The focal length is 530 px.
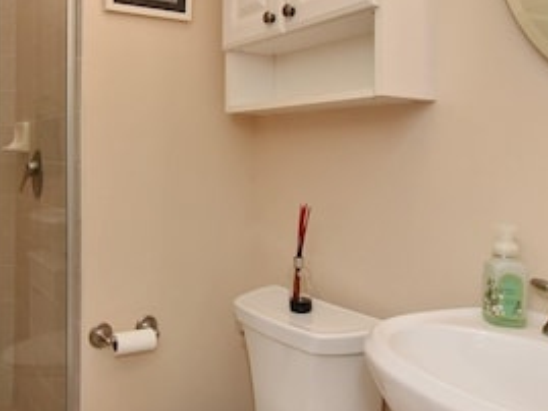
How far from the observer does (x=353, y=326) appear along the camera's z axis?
4.48ft

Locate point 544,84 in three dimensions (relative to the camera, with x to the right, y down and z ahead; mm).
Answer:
(506, -240, 1125)

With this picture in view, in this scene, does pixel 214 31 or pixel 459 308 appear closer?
pixel 459 308

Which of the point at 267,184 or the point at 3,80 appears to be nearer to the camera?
the point at 3,80

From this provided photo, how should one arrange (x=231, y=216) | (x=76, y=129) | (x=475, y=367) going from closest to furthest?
1. (x=475, y=367)
2. (x=76, y=129)
3. (x=231, y=216)

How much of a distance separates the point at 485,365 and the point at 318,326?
406mm

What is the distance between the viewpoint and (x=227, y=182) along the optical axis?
1766 mm

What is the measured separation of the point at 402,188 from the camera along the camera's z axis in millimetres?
1389

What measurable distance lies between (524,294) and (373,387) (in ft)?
1.38

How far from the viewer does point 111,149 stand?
151cm

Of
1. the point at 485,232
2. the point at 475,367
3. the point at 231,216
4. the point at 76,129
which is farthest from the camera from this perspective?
the point at 231,216

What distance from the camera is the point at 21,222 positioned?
4.99 ft

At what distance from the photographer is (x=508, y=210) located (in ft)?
3.92

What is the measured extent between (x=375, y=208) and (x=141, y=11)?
0.88m

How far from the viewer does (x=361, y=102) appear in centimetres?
131

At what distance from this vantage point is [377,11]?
121 cm

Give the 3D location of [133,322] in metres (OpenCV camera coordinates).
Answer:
(-0.43, 0.35, 1.59)

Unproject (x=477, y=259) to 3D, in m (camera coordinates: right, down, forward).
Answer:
(0.42, 0.11, 1.25)

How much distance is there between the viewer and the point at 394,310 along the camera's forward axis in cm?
142

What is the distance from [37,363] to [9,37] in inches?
39.2

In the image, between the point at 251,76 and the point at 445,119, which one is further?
the point at 251,76

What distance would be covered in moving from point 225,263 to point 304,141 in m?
0.48

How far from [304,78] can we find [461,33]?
1.58 ft
